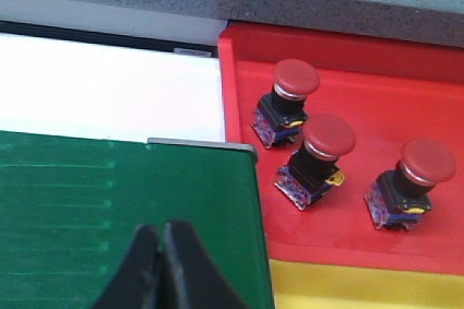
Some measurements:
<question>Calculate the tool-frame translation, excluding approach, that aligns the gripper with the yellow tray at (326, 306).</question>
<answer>It's 11.3 centimetres to the right and 18.6 centimetres down.</answer>
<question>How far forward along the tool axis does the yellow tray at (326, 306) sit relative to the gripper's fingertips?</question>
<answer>I'd say 21.3 centimetres.</answer>
